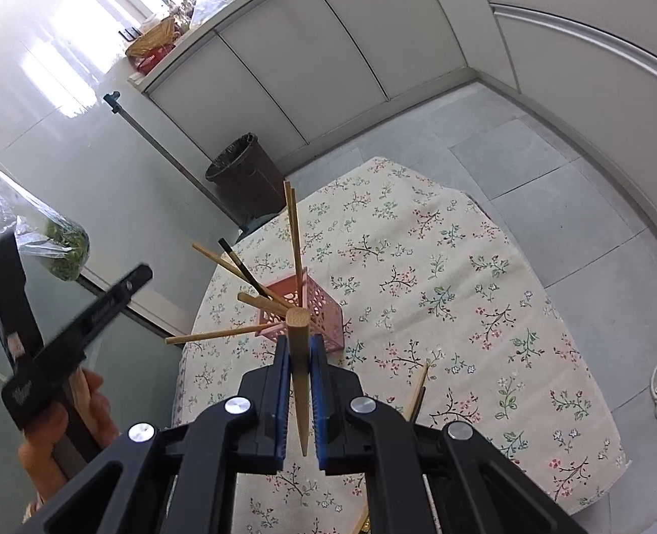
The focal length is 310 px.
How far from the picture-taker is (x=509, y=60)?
693 mm

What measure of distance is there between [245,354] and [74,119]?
0.878 m

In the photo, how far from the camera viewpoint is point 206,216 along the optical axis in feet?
3.649

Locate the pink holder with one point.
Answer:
(306,312)

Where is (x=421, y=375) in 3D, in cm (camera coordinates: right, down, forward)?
(10.7, 12.2, 32.7)

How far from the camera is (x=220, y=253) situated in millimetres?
1111

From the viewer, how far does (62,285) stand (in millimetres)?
424

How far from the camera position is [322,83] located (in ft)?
3.558

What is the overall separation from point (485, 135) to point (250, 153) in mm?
837

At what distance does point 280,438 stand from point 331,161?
129.7cm

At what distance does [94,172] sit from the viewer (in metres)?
0.667

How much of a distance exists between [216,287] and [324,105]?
0.907m

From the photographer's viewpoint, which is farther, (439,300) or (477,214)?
(477,214)

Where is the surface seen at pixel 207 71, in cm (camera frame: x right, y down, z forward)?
(-45.9, -77.5, 97.9)

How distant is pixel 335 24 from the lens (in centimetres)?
90.2

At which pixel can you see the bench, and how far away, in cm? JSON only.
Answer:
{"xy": [483, 299], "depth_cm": 34.4}

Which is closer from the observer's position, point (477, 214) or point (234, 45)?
point (477, 214)

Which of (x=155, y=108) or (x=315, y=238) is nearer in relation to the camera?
(x=315, y=238)

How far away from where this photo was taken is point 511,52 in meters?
0.651
